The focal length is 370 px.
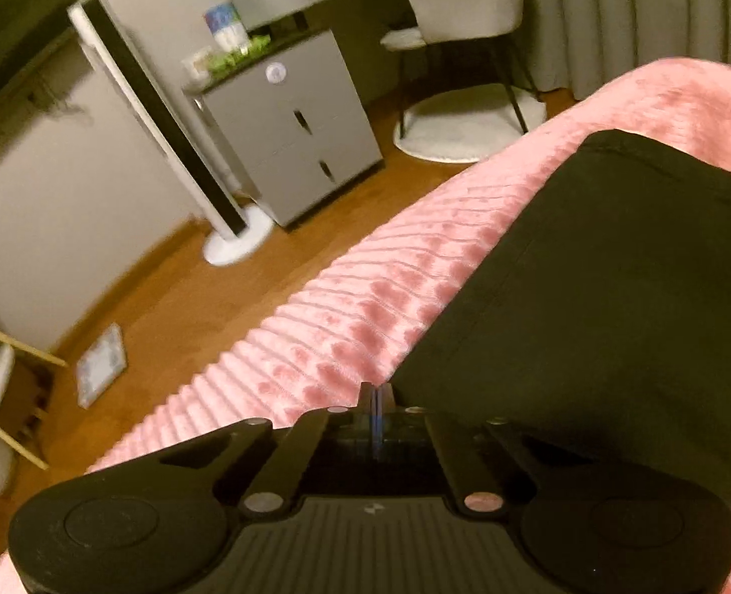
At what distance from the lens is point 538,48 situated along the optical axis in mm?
996

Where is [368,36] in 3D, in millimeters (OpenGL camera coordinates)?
(5, 803, -940)

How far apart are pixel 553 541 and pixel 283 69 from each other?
39.23 inches

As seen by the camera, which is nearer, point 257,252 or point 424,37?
point 424,37

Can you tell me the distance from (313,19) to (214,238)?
78.9cm

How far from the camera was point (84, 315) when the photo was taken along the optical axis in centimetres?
116.9

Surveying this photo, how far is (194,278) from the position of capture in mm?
1132

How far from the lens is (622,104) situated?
208 millimetres

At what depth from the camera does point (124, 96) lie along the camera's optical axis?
0.744 m

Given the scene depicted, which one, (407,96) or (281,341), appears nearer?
(281,341)

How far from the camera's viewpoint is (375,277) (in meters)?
0.184

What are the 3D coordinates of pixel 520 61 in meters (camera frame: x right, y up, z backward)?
(0.540, 0.835, -1.033)

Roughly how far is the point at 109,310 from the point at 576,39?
2001mm

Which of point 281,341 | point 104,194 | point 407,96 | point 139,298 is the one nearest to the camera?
point 281,341

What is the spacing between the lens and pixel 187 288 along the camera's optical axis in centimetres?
111.5

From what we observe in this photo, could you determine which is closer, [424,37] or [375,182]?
[424,37]

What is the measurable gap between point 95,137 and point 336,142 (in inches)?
32.43

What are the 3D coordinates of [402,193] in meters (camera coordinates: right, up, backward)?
(0.103, 0.294, -1.028)

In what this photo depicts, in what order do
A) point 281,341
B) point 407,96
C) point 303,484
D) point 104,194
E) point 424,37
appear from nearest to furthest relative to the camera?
point 303,484, point 281,341, point 424,37, point 104,194, point 407,96

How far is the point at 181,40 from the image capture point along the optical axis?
0.840 m

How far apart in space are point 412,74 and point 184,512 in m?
1.720

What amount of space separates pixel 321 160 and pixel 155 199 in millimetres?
645

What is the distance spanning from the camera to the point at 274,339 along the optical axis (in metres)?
0.184
